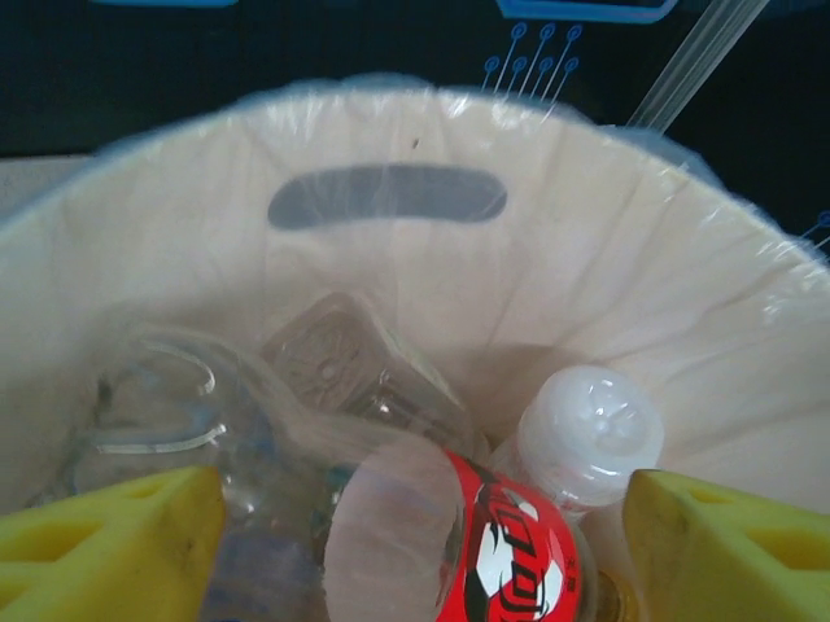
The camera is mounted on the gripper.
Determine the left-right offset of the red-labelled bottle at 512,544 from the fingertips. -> right: 0.030 meters
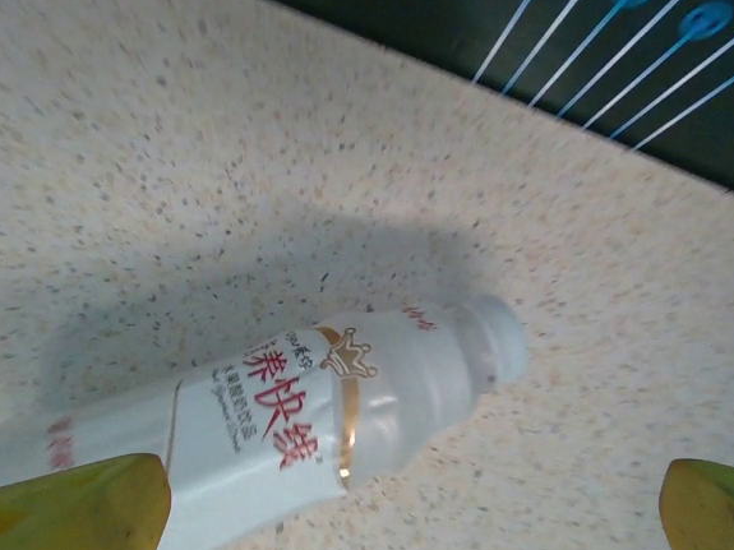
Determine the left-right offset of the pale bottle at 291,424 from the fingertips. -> left: 0.039 meters
